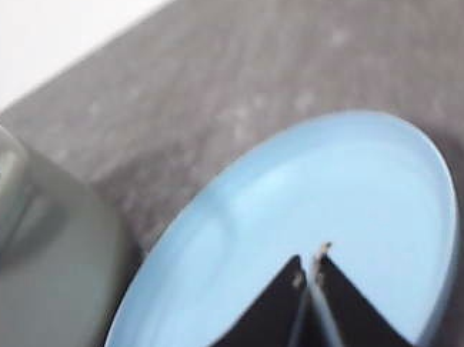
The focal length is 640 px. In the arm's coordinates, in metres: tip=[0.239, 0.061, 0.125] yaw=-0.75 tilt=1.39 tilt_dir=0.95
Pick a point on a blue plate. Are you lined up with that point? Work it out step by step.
Blue plate: at (313, 200)
Spot straight below the gripper: below the picture
Gap right in the picture ~ -0.067 m
Gap up in the picture ~ 0.179 m
Picture right, in the arm's axes = (cos(yaw), sin(yaw)) = (cos(-0.75), sin(-0.75)) = (0.732, -0.682)
Picture up, in the arm's axes = (-sin(yaw), cos(yaw)) = (0.682, 0.732)
Move = gap right * picture right + gap up * picture up = -0.067 * (0.732, -0.682) + 0.179 * (0.682, 0.732) = (0.073, 0.177) m
Goal = tip + move = (0.239, 0.061) + (0.073, 0.177) = (0.312, 0.238) m
Distance to move = sqrt(0.073**2 + 0.177**2) = 0.191 m
Lined up (within 0.02 m)? 0.191 >= 0.02, so no
